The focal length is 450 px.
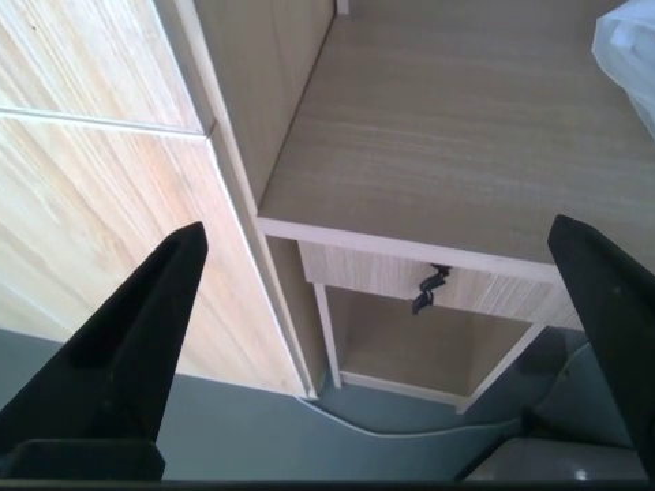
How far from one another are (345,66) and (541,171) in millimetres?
232

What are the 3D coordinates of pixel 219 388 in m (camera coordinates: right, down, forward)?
(-0.233, 0.309, 0.962)

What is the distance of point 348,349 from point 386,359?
76 millimetres

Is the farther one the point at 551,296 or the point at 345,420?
the point at 345,420

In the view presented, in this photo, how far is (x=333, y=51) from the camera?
50.3cm

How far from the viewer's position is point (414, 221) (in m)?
0.37

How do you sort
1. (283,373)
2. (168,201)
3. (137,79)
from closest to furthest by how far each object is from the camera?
(137,79) → (168,201) → (283,373)

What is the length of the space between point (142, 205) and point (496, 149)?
1.046 feet

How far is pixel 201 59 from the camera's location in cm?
26.4

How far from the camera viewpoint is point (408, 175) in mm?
401

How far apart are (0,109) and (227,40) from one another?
6.70 inches

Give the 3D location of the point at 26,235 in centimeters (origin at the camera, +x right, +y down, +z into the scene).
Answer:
(-31.3, -1.0, 46.8)

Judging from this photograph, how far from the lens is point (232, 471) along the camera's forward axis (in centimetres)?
88.1

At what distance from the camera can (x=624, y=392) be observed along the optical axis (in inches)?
3.74

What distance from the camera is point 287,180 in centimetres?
40.4

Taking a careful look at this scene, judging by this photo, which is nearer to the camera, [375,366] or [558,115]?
[558,115]

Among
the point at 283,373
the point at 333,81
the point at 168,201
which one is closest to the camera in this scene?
the point at 168,201

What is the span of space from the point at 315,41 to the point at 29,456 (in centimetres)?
49.2

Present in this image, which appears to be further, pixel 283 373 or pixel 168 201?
pixel 283 373

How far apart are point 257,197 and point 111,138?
119 mm

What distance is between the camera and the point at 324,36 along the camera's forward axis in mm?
515

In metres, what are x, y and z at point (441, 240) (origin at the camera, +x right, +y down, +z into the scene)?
(0.092, -0.003, 0.360)

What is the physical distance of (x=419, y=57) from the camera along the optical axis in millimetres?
490
